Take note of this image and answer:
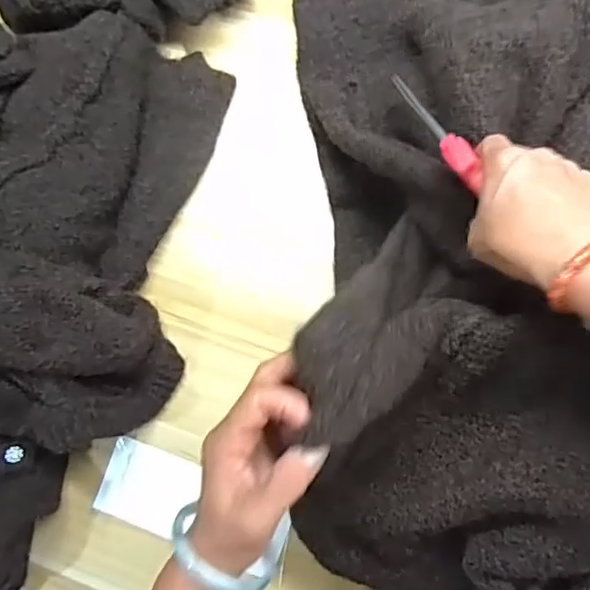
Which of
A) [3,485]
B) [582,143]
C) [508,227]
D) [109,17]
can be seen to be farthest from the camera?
[109,17]

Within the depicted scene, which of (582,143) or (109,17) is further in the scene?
(109,17)

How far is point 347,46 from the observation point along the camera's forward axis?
1.947 ft

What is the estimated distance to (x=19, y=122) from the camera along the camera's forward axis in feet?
1.794

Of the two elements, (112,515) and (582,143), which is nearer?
(582,143)

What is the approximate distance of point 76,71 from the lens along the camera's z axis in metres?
0.555

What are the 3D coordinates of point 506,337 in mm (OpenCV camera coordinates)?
(133, 27, 367)

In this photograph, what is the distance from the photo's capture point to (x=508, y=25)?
45.1cm

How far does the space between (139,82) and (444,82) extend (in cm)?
30.2

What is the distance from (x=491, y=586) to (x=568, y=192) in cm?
26.8

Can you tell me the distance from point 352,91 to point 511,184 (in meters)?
0.242

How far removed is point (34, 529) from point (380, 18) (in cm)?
60.2

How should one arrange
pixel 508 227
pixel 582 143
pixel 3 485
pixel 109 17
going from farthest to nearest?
pixel 109 17
pixel 3 485
pixel 582 143
pixel 508 227

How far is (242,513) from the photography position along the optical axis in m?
0.313

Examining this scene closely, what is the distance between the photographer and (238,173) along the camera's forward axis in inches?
23.34

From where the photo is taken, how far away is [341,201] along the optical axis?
57.4cm

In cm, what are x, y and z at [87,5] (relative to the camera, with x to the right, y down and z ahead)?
(-20.7, -28.6, 58.9)

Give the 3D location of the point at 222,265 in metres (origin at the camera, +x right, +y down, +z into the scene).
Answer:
(-0.074, -0.029, 0.590)

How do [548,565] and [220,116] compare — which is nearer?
[548,565]

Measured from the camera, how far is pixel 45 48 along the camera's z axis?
551 mm

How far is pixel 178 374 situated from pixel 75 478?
145mm

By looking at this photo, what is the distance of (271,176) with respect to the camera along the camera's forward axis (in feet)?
1.940

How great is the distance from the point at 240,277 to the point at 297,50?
0.240 metres
